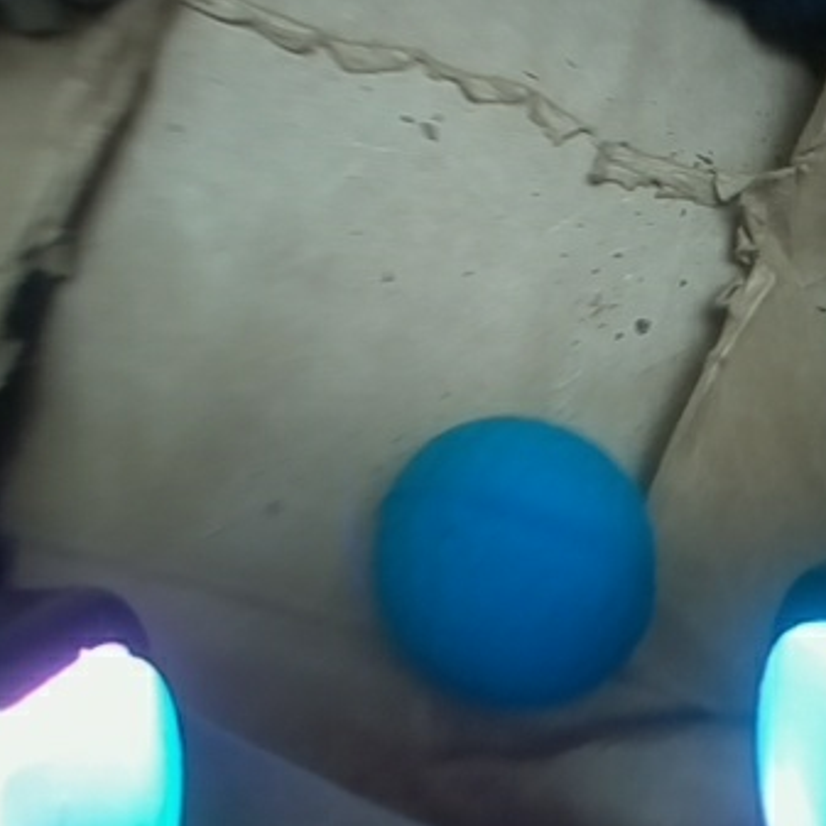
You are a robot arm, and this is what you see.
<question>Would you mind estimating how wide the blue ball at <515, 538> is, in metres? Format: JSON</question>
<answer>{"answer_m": 0.038}</answer>
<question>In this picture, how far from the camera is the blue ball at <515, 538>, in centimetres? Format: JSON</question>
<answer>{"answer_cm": 10.2}</answer>
